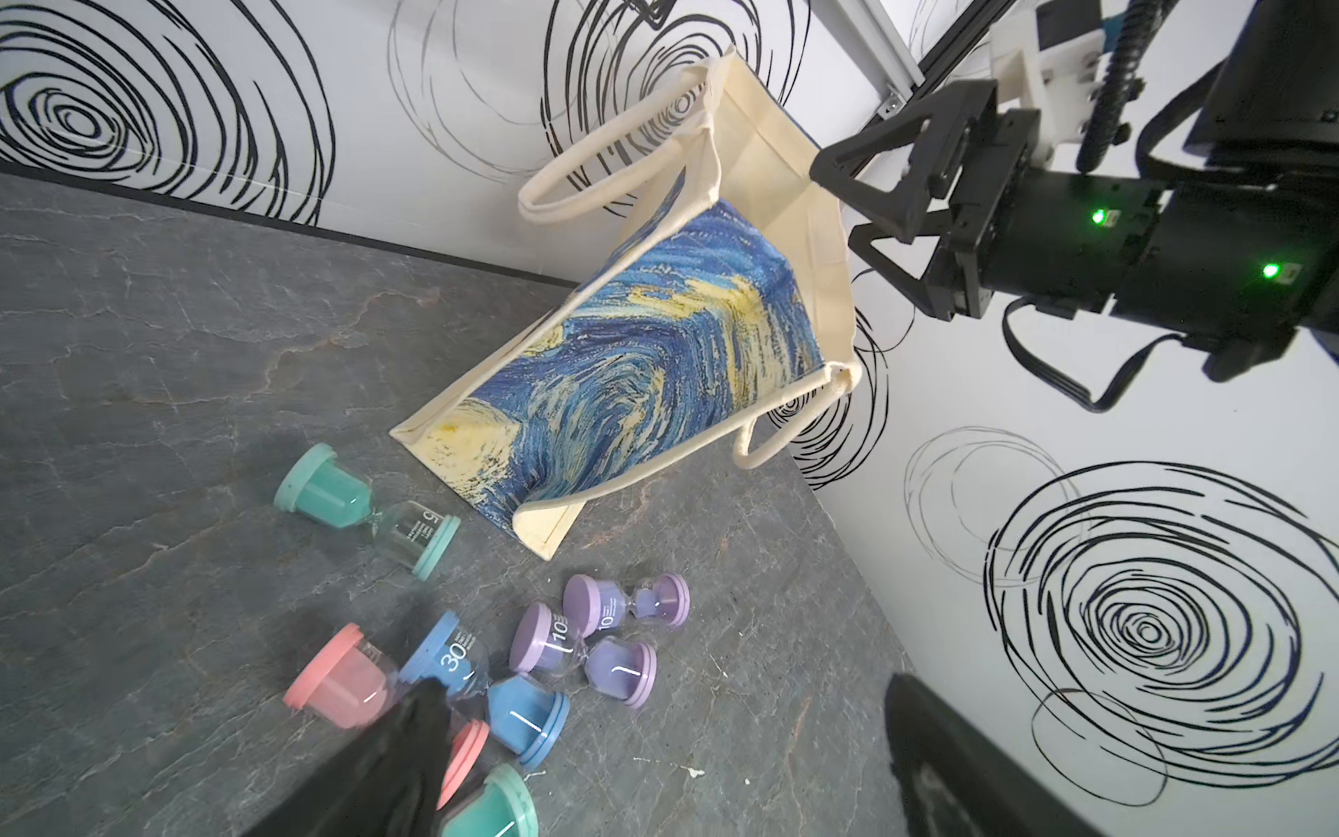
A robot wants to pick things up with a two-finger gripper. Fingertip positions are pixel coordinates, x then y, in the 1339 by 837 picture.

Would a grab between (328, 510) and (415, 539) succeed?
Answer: No

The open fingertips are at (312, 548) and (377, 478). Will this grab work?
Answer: Yes

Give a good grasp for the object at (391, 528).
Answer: [[348, 552], [390, 495]]

